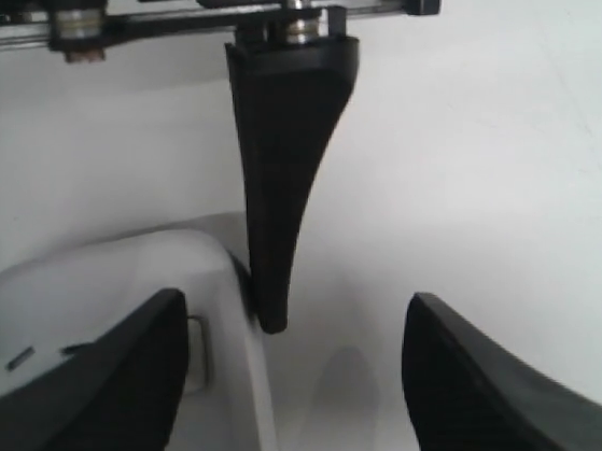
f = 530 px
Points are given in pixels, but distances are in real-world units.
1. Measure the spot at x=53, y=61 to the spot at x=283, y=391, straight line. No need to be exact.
125 mm
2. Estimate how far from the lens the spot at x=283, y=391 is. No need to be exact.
139 mm
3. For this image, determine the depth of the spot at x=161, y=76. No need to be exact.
165 mm
